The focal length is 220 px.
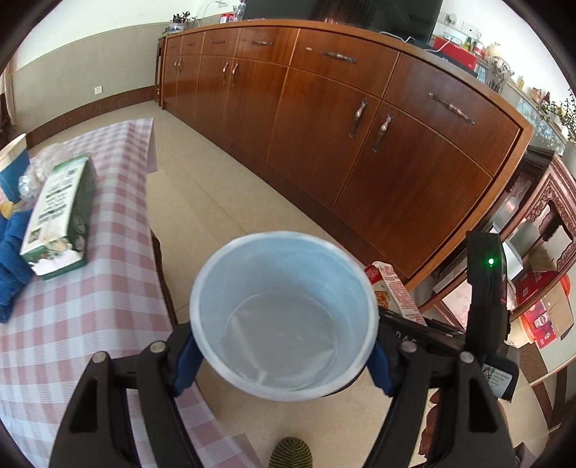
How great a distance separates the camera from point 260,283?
0.435 feet

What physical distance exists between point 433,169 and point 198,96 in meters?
1.351

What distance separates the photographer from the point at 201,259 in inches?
27.07

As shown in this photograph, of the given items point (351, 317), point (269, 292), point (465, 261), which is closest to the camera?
point (351, 317)

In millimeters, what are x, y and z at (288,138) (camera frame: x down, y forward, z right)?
(-422, 800, 27)

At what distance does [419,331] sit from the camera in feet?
0.380

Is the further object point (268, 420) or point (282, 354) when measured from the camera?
point (268, 420)

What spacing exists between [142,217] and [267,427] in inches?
21.08

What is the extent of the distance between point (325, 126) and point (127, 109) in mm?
2266

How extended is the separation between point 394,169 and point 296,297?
0.594m

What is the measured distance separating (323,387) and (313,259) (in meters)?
0.068

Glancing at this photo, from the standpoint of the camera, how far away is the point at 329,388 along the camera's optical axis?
0.067m

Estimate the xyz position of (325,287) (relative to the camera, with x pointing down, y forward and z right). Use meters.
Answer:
(0.024, 0.124, 0.026)

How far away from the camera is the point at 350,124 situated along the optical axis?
0.593 meters

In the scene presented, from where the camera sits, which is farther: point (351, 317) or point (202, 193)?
point (202, 193)

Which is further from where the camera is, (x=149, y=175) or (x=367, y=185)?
(x=149, y=175)

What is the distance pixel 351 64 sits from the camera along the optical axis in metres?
0.476

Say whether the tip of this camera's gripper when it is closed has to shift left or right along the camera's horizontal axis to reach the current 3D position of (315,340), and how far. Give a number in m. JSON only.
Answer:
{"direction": "right", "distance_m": 0.020}

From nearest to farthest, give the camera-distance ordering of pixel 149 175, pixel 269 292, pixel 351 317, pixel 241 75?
pixel 351 317
pixel 269 292
pixel 241 75
pixel 149 175

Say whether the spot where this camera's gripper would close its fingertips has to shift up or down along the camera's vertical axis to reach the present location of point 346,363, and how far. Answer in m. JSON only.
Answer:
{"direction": "down", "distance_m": 0.018}

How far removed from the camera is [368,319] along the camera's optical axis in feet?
0.290

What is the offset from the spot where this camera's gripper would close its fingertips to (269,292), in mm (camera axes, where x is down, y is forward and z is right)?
(-4, 9, -7)

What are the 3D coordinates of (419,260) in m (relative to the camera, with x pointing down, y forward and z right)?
(0.051, 0.622, 0.457)

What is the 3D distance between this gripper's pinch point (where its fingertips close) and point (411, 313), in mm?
143

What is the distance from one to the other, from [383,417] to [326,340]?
2.065 ft

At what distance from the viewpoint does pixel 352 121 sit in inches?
22.82

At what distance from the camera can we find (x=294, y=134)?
76.7 cm
